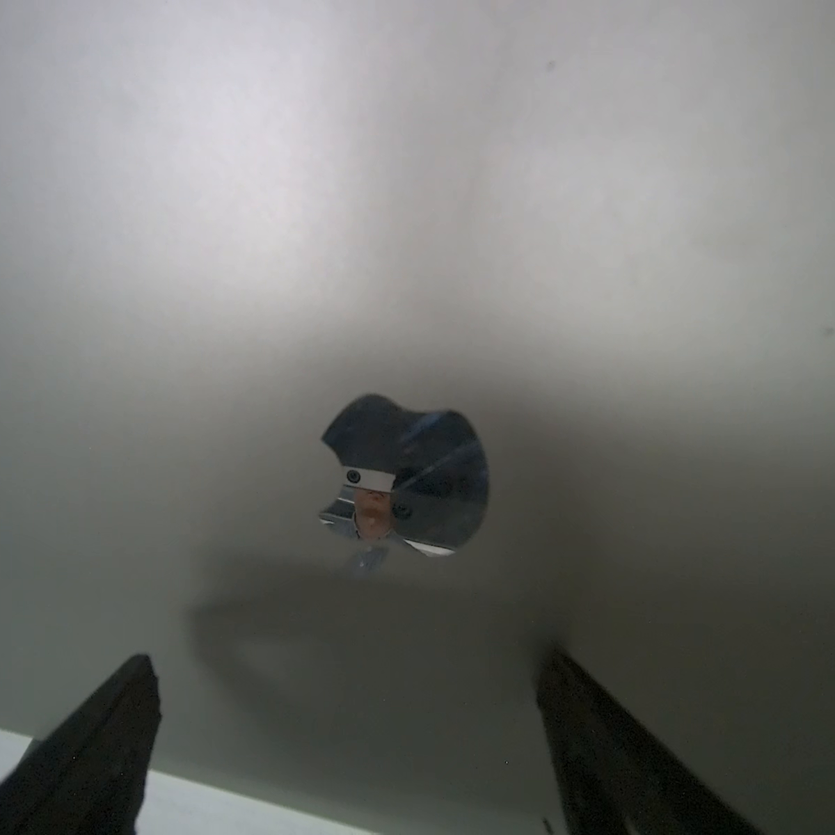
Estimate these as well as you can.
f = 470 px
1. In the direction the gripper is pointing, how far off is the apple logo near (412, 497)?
1.0 centimetres.
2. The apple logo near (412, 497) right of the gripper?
Yes.
